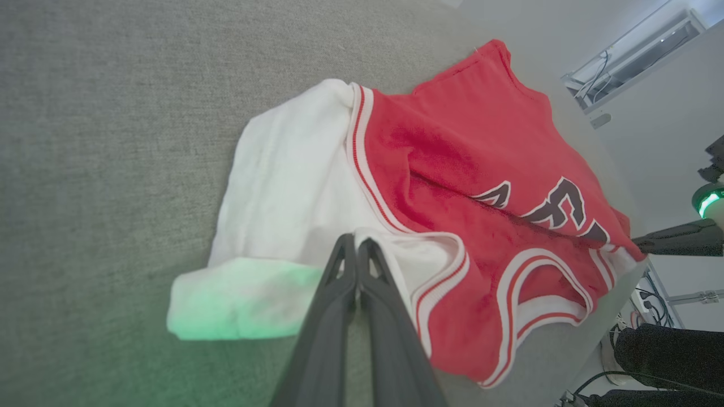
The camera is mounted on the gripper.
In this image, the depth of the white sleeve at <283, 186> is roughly 119 millimetres.
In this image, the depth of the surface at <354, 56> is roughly 199 millimetres.
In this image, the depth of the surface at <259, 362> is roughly 105 millimetres.
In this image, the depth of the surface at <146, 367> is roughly 89 millimetres.
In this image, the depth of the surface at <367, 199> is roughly 140 millimetres.
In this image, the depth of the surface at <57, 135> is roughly 99 millimetres.
